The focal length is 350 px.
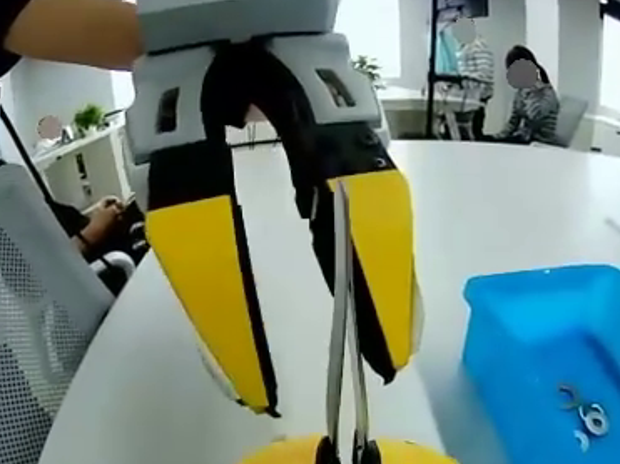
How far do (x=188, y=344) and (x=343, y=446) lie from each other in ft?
0.413

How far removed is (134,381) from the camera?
18.9 centimetres

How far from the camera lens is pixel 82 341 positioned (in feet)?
0.787

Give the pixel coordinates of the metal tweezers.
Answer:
[345,341]

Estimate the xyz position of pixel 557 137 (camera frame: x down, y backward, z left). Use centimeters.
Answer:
(-64.1, -173.1, -147.9)

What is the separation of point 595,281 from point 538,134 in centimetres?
207.8

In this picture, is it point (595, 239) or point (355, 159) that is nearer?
point (355, 159)

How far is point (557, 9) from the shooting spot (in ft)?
8.694

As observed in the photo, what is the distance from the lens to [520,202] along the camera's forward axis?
0.403 m

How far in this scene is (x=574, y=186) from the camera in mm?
471

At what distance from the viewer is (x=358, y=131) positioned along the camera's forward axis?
102 mm

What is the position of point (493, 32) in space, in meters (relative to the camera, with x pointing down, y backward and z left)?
(-2.633, -3.514, -2.184)

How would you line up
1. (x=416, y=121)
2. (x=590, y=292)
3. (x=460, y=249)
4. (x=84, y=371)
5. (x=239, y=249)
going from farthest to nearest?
(x=416, y=121) > (x=460, y=249) > (x=84, y=371) > (x=590, y=292) > (x=239, y=249)

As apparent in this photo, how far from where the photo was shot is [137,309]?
0.851 feet

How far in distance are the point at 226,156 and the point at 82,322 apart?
24.9 cm

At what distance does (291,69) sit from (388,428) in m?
0.163

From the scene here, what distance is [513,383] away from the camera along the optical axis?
12.3cm

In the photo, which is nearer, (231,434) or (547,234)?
(231,434)
